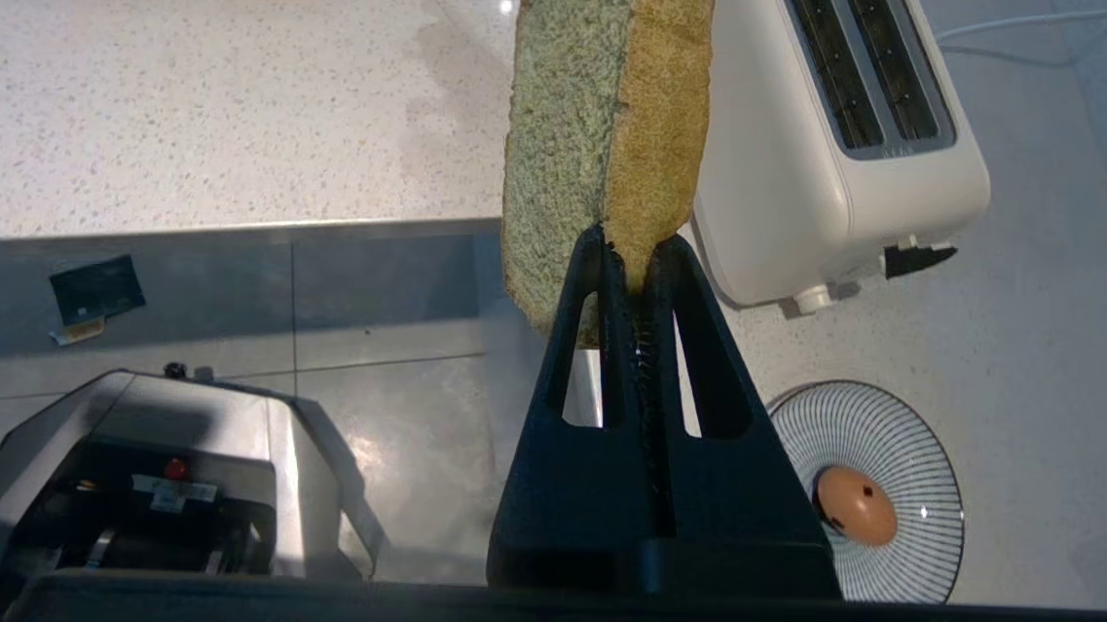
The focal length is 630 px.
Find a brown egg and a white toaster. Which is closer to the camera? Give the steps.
Brown egg: at (854, 505), depth ≈ 42.7 cm
White toaster: at (849, 106), depth ≈ 36.2 cm
Comparison: 36.2 < 42.7
Answer: white toaster
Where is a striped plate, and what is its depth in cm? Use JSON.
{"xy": [907, 466], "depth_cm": 47.7}
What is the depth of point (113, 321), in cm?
115.1
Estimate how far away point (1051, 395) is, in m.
0.553
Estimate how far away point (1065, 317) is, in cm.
58.0
